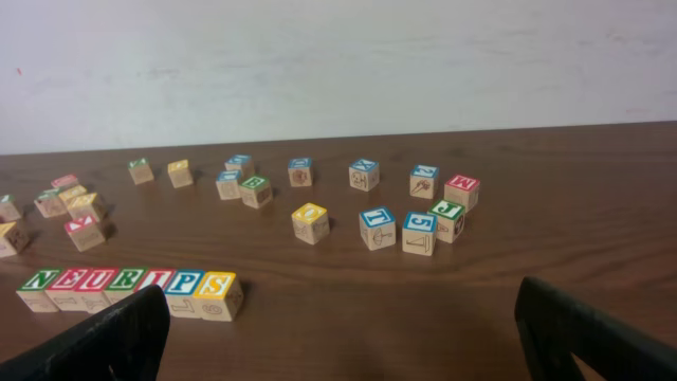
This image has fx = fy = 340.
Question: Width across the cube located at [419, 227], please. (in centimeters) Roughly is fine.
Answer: 3 cm.

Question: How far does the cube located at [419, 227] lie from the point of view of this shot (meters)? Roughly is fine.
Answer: 0.34 m.

